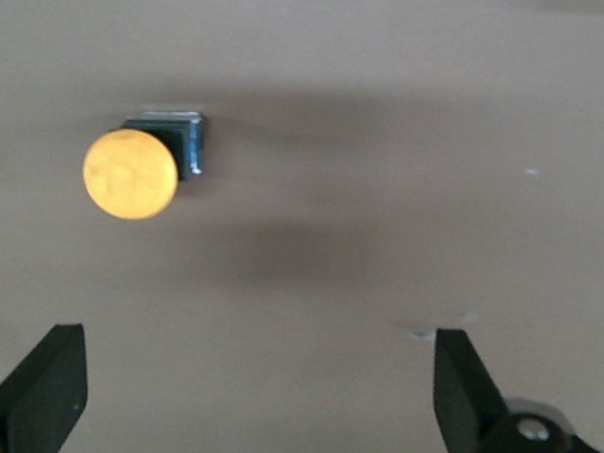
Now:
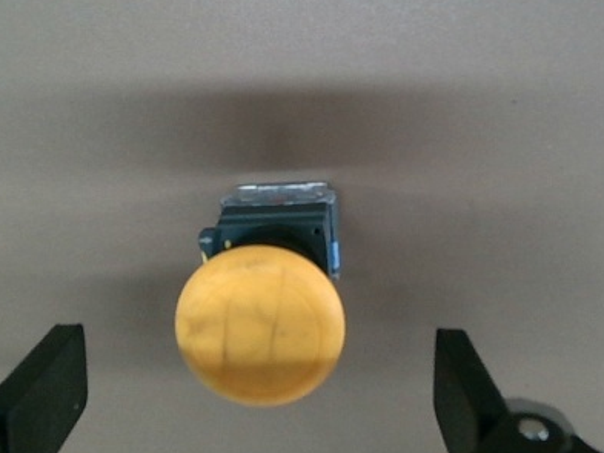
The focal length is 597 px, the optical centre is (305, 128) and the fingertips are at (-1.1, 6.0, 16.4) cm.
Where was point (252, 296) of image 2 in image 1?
[124, 155]
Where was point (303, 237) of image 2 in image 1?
[168, 136]
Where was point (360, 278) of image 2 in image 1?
[218, 175]
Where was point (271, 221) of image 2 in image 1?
[153, 127]
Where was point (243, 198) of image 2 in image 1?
[142, 116]
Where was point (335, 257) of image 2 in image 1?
[191, 152]
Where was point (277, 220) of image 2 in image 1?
[157, 127]
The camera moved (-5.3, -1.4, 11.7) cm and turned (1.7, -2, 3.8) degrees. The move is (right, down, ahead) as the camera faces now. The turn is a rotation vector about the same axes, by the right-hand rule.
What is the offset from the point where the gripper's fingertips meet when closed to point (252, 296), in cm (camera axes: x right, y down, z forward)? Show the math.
Same point in image 1: (124, 155)
Lens distortion: small
With the camera's turn undone = (124, 155) rotated by (-1.7, 2, -3.8) degrees = (149, 184)
Shift in y = 184 − 296 = -112 px
Pixels from centre = 184 − 128 = 56 px
Depth = (focal length × move down − pixels from centre × move ahead) ÷ shift = (597 × (-1.4) − 56 × 11.7) ÷ (-112) = (-835.8 − 655.2) ÷ (-112) = -1491 ÷ (-112) = 13.3 cm
Right of the camera = (x − centre x) × depth ÷ focal length = (252 − 305) × 13.3 ÷ 597 = -1.2 cm
Down from the camera = (y − centre y) × depth ÷ focal length = (296 − 128) × 13.3 ÷ 597 = 3.7 cm
From the fingertips = (right, down, depth) − fingertips = (-1.2, 3.7, 13.3) − (-1.1, 6.0, 16.4) = (-0.1, -2.3, -3.1) cm
Is that point where the fingertips would close? no
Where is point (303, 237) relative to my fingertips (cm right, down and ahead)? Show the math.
Same point in image 1: (168, 136)
Lens distortion: small
With the camera's turn undone = (168, 136) rotated by (-1.7, 2, -3.8) degrees = (191, 162)
Shift in x = 191 − 303 = -112 px
Pixels from centre = 191 − 305 = -114 px
Depth = (focal length × move right − pixels from centre × move ahead) ÷ shift = (597 × (-5.3) − (-114) × 11.7) ÷ (-112) = (-3164.1 − (-1333.8)) ÷ (-112) = -1830.3 ÷ (-112) = 16.3 cm
Right of the camera = (x − centre x) × depth ÷ focal length = (303 − 305) × 16.3 ÷ 597 = -0.1 cm
Down from the camera = (y − centre y) × depth ÷ focal length = (237 − 128) × 16.3 ÷ 597 = 3.0 cm
From the fingertips = (right, down, depth) − fingertips = (-0.1, 3.0, 16.3) − (-1.1, 6.0, 16.4) = (1.0, -3.0, -0.1) cm
Is that point where the fingertips would close? no
